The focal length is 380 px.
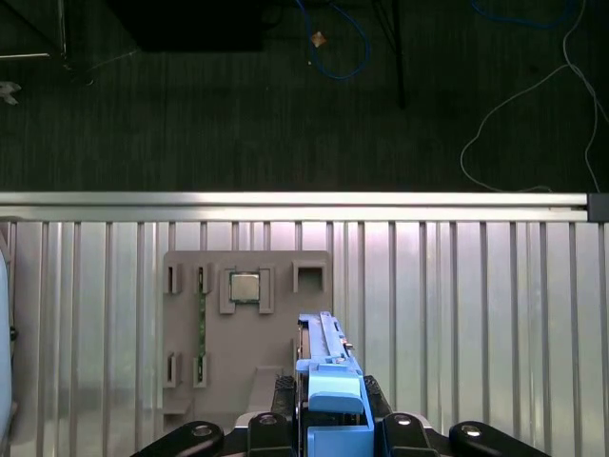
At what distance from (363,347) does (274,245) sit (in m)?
0.170

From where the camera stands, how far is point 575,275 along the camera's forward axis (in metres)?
0.487

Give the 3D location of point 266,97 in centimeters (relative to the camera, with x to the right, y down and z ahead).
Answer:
(-13.0, -46.6, 129.6)

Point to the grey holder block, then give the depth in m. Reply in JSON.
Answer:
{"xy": [243, 325], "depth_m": 0.458}

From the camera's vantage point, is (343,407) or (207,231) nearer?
(343,407)

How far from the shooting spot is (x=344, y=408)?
12.1 cm

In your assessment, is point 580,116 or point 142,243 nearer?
point 142,243

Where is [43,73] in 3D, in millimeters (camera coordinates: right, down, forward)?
(-892, -543, 1270)

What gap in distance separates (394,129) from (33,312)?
1.163 m

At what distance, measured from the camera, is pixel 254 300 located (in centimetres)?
45.2

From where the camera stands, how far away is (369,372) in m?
0.473

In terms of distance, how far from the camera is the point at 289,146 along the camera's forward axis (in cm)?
129.2

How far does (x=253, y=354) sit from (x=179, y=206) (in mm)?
205

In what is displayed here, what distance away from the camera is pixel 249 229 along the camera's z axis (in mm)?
474

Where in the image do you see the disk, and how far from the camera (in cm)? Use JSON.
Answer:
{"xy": [325, 376], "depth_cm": 13.2}

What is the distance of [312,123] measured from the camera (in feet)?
4.261

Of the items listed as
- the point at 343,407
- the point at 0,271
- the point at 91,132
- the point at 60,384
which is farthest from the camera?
the point at 91,132

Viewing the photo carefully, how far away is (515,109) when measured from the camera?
1336 mm

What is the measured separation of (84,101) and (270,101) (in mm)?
637
